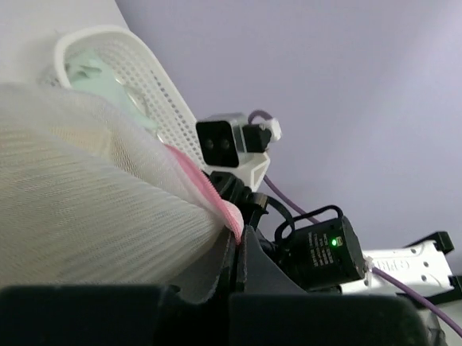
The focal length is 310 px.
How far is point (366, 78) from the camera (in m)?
0.62
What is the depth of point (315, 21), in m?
0.61
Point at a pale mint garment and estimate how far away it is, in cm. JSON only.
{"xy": [90, 75], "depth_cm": 45.6}
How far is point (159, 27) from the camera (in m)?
0.69
